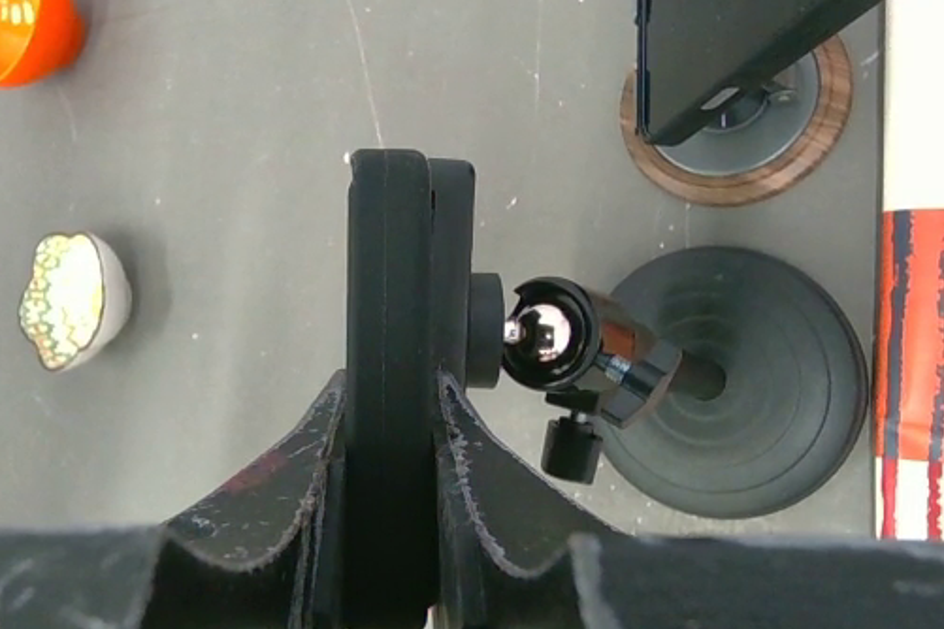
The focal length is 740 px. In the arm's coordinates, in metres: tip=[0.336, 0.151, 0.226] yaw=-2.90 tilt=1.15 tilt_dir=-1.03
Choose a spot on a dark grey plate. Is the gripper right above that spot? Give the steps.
Dark grey plate: pixel (737, 430)
Going straight down, the gripper lands at: (653, 409)
Offset right in the picture: about 0.033 m
Offset up in the picture: about -0.009 m
Picture right, in the arm's axes = (cos(yaw), sin(yaw)) = (cos(-2.90), sin(-2.90)) = (-0.971, -0.239)
Picture up, in the arm's axes = (-sin(yaw), cos(yaw)) = (0.239, -0.971)
Move = offset right * picture right + offset up * picture up = 0.033 * (-0.971, -0.239) + (-0.009) * (0.239, -0.971) = (-0.034, 0.001) m
Goal = tip + move = (0.336, 0.151) + (-0.034, 0.001) = (0.302, 0.152) m
Distance to move = sqrt((-0.034)^2 + 0.001^2) = 0.034 m
Lined up (within 0.02 m)? 0.034 >= 0.02, so no
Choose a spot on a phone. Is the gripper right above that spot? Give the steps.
Phone: pixel (385, 260)
Going straight down, the gripper lands at: (653, 409)
Offset right in the picture: about 0.020 m, after correcting for the viewing angle (in raw pixels, the point is left of the landing spot)
Offset up in the picture: about 0.016 m
Picture right, in the arm's axes = (cos(yaw), sin(yaw)) = (cos(-2.90), sin(-2.90)) = (-0.971, -0.239)
Picture up, in the arm's axes = (-sin(yaw), cos(yaw)) = (0.239, -0.971)
Move = offset right * picture right + offset up * picture up = 0.020 * (-0.971, -0.239) + 0.016 * (0.239, -0.971) = (-0.016, -0.020) m
Goal = tip + move = (0.336, 0.151) + (-0.016, -0.020) = (0.320, 0.131) m
Distance to move = sqrt((-0.016)^2 + (-0.020)^2) = 0.026 m
Lined up (within 0.02 m)? 0.026 >= 0.02, so no
